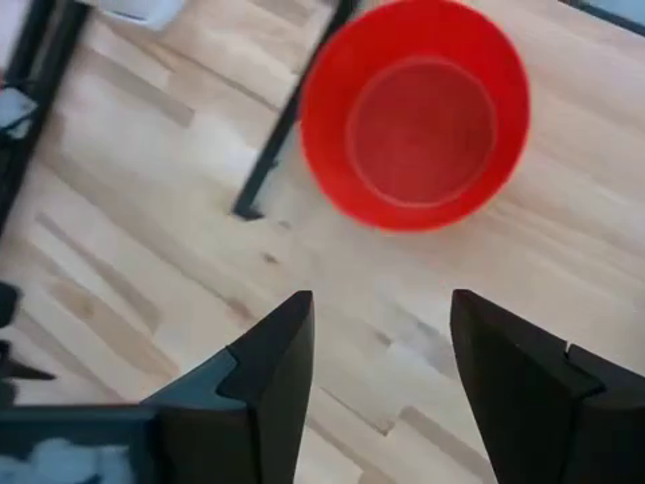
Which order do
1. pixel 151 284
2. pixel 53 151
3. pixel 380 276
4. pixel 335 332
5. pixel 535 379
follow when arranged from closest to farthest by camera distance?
1. pixel 535 379
2. pixel 380 276
3. pixel 335 332
4. pixel 151 284
5. pixel 53 151

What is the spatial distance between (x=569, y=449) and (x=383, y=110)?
23.5cm

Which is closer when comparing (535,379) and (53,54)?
(535,379)

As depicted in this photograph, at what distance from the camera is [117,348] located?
1.822 feet

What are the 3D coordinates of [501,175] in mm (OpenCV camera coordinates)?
(93, -34, 219)

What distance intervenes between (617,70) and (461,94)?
0.267 feet

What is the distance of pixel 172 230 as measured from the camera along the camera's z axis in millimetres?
519

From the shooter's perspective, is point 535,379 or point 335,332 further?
point 335,332

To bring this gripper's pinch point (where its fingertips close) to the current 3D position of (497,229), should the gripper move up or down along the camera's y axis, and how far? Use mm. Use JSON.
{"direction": "up", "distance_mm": 26}

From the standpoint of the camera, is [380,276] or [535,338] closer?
[535,338]

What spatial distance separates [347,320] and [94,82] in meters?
0.427

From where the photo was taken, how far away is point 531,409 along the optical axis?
69mm

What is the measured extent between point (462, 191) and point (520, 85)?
69 mm

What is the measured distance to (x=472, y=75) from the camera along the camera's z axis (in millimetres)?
244

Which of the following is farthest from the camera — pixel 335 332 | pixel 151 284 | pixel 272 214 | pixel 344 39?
pixel 151 284

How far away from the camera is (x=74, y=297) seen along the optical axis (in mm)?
579

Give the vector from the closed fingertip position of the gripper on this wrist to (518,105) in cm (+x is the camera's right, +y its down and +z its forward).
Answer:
(7.9, -8.6, 10.1)

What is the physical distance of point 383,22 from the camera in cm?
22.8

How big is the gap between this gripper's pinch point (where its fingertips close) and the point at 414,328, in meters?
0.323

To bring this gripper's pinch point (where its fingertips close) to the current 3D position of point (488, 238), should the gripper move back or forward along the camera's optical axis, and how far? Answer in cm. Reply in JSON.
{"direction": "forward", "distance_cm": 14.0}

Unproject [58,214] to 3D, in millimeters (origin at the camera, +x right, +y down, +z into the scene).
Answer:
(-340, -36, 585)

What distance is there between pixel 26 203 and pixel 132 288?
0.207m

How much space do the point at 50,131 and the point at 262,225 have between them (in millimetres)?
333

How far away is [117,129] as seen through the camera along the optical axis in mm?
544

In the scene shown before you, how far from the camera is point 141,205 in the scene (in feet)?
1.752

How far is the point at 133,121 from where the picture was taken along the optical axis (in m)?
0.535

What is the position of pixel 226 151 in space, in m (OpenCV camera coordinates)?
(-0.104, -0.100, 0.488)
